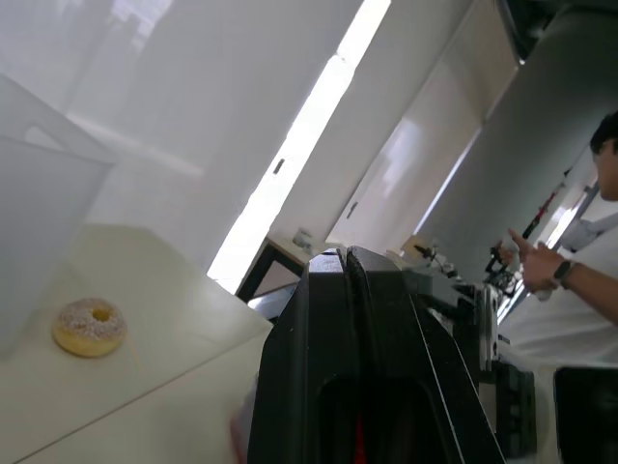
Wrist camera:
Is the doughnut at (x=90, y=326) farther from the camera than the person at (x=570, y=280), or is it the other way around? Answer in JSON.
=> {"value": "person"}
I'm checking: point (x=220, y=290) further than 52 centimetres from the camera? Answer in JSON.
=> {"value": true}
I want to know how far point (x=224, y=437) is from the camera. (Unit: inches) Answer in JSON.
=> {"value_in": 16.6}
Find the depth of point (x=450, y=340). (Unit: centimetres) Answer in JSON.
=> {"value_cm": 6.3}
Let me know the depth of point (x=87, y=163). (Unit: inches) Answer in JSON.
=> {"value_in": 12.7}
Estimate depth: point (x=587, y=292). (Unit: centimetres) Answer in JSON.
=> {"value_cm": 82.1}
